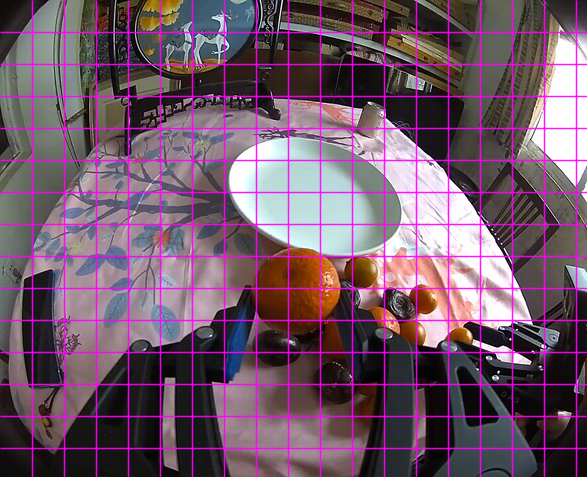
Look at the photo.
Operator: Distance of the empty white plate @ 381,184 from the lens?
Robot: Close to 0.355 m.
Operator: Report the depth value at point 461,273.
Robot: Roughly 0.280 m from the viewpoint.
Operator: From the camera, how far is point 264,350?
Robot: Close to 0.167 m.
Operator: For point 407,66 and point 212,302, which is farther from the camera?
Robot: Point 407,66 is further away.
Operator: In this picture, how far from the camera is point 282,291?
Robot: 0.095 m, roughly.
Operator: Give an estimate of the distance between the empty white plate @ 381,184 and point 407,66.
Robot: About 1.392 m.
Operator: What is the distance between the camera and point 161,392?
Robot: I'd say 0.054 m.
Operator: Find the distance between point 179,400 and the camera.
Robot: 0.041 m.
